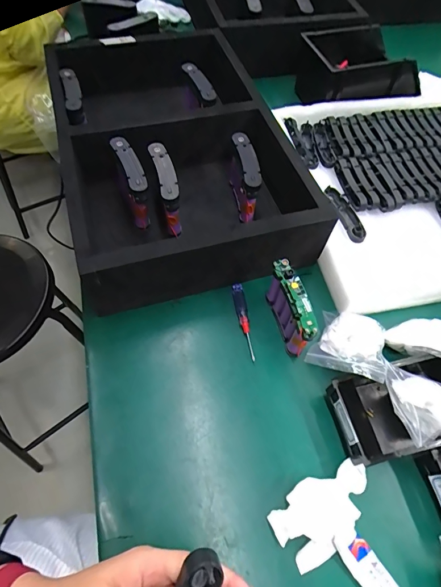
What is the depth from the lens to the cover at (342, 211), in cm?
63.3
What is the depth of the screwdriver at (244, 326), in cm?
54.5
